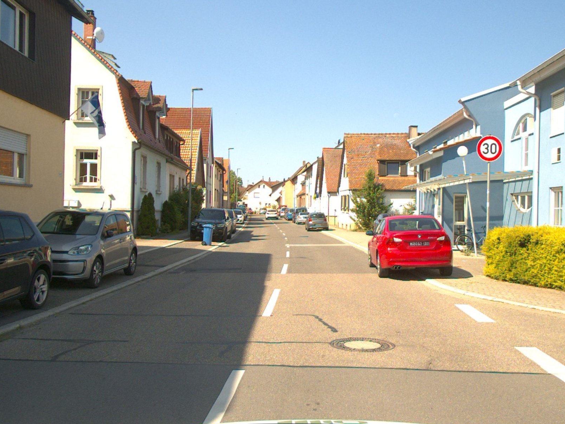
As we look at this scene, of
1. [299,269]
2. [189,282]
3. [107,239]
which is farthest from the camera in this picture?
[299,269]

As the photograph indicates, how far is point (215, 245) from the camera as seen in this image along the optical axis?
27302 mm

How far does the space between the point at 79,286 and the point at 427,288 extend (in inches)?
277

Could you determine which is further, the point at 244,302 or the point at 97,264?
the point at 97,264

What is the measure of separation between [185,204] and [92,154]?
9640 mm

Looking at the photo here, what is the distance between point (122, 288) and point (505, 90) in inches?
705

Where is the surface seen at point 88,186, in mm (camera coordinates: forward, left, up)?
(27642, 9369, 1192)

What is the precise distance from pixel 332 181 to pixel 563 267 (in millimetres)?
48956

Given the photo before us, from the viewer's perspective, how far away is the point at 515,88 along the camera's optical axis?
18.7 meters

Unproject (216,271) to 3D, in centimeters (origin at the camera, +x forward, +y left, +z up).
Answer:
(1559, 180, -154)

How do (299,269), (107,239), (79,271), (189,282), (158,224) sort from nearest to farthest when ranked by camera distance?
(79,271)
(107,239)
(189,282)
(299,269)
(158,224)

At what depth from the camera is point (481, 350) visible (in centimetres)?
659

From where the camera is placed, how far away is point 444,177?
2322cm

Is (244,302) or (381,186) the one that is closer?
(244,302)

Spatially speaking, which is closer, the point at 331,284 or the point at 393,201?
the point at 331,284

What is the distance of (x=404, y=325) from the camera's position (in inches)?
313

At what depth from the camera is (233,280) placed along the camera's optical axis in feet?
43.3

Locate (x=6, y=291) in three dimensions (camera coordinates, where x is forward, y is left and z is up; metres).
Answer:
(7.91, 3.79, -1.05)

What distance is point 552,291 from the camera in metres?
11.3

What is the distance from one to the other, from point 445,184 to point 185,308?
1552 centimetres

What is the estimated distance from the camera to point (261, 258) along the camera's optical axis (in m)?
20.4

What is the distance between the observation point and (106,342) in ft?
22.3

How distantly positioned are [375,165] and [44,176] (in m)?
33.0
